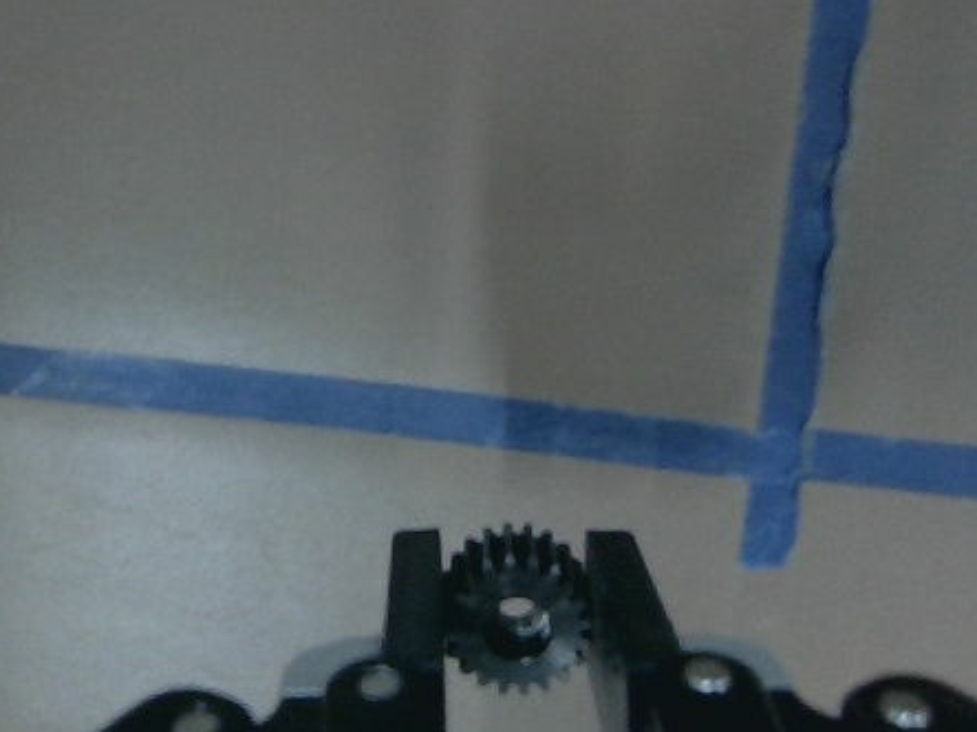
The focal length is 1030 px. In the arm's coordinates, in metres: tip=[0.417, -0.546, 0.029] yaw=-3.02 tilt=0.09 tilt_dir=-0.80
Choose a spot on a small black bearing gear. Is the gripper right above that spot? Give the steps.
Small black bearing gear: pixel (517, 607)
Spot straight below the gripper: (512, 596)
Offset right in the image: about 0.001 m
Offset up in the image: about 0.005 m
Image right, in the arm's axes = (cos(yaw), sin(yaw)) = (cos(-3.02), sin(-3.02)) = (-0.993, -0.121)
Image up, in the arm's axes = (-sin(yaw), cos(yaw)) = (0.121, -0.993)
Move = offset right * image right + offset up * image up = 0.001 * (-0.993, -0.121) + 0.005 * (0.121, -0.993) = (0.000, -0.005) m
Goal = tip + move = (0.417, -0.546) + (0.000, -0.005) = (0.417, -0.551) m
Length of the move = sqrt(0.000^2 + (-0.005)^2) = 0.005 m
Lined up (within 0.02 m)? 0.005 < 0.02, so yes
